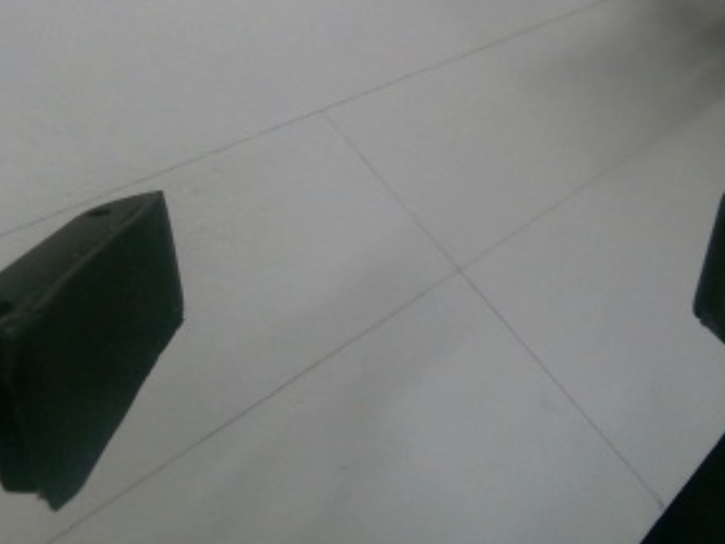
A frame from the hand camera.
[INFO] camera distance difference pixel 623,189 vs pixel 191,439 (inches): 3.3
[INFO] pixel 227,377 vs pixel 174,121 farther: pixel 174,121
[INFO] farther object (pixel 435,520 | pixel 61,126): pixel 61,126
